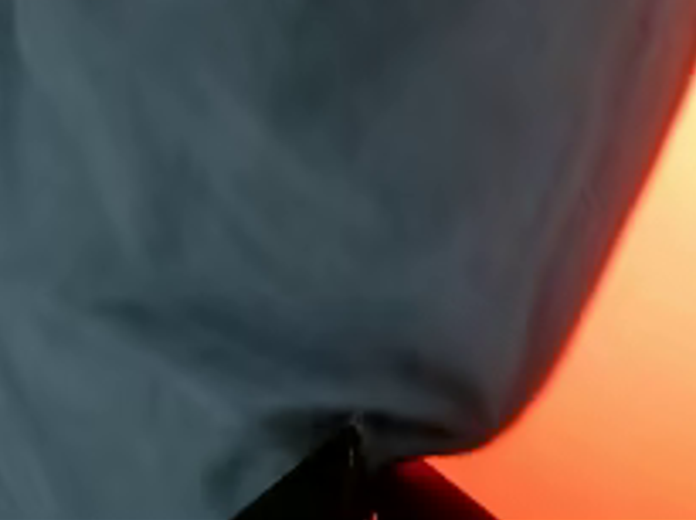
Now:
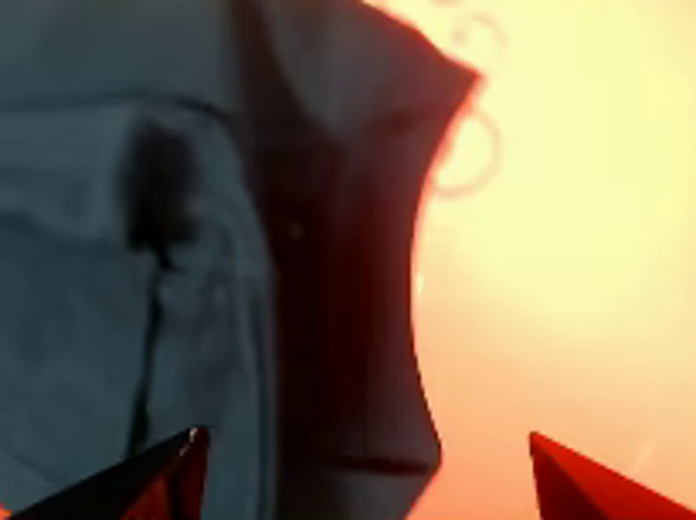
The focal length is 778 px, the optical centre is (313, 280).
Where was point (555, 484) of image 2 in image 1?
on the gripper
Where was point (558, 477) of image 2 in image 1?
on the gripper
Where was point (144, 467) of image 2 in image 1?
on the gripper
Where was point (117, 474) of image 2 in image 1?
on the gripper
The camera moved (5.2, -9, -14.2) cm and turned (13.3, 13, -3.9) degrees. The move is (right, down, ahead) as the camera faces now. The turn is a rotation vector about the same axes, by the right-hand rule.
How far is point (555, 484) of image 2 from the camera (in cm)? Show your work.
In image 1: it moves with the camera, so can't triangulate
Depth by eye ≈ 17.1 cm
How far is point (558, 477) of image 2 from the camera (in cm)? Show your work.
In image 1: it moves with the camera, so can't triangulate
Depth by eye ≈ 16.9 cm
